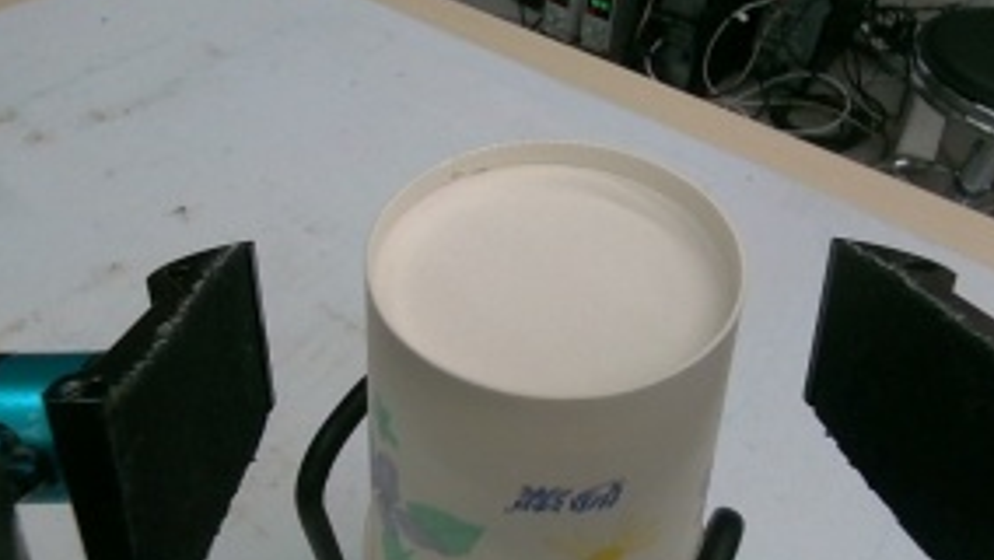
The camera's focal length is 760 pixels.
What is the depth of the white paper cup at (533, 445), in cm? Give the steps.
Real size ≈ 5.1 cm
Edges: (373, 444), (713, 448)
Size in pixels = √((713 − 373)² + (448 − 444)²) = 340 px
Depth = focal length × real size ÷ size in pixels = 760 × 5.1 ÷ 340 = 11.4 cm
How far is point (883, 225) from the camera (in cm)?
41.2
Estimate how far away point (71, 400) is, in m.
0.070
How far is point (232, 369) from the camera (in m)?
0.098
